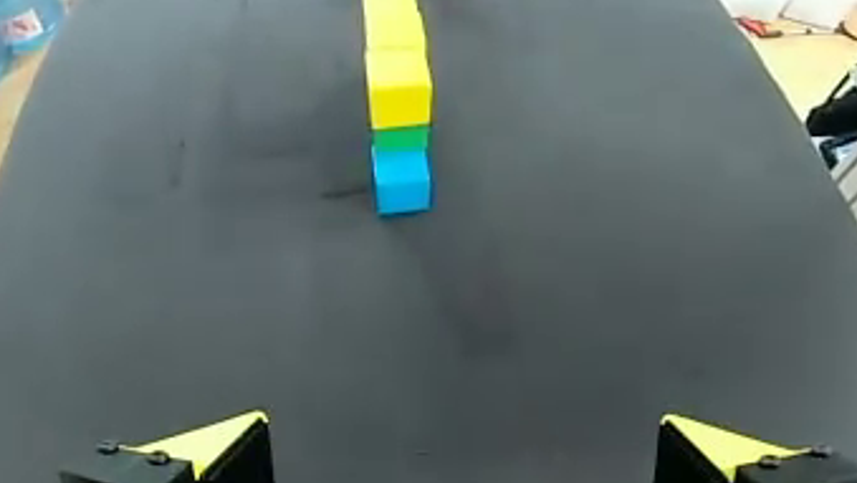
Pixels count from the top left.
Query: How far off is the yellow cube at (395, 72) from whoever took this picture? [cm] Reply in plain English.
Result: The z-distance from the camera to the yellow cube at (395, 72) is 25.6 cm.
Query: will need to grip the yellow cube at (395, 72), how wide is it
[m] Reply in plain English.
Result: Width-wise, the yellow cube at (395, 72) comes in at 0.031 m.
